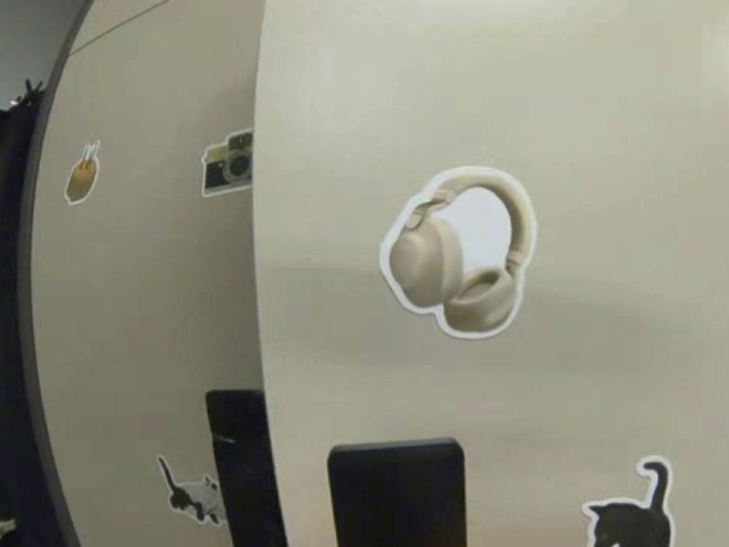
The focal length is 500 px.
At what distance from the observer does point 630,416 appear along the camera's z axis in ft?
0.371

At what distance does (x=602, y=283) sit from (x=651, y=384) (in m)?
0.035

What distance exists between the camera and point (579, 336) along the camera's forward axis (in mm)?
117

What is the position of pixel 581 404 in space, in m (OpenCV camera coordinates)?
(0.057, 0.037, 0.115)

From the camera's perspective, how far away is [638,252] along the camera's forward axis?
0.116 meters

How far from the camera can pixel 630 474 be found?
0.365 ft

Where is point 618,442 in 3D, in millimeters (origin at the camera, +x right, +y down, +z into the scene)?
(70, 49, 113)

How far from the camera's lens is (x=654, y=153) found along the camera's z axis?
117 mm

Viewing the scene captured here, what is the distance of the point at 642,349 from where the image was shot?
0.114m

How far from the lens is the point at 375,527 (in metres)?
0.093

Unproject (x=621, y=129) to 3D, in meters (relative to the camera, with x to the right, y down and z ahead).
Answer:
(0.069, -0.051, 0.120)

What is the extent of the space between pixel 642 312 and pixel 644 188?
39 mm

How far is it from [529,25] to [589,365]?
12.0 cm

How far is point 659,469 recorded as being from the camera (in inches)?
4.34

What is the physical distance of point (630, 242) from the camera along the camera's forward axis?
116mm
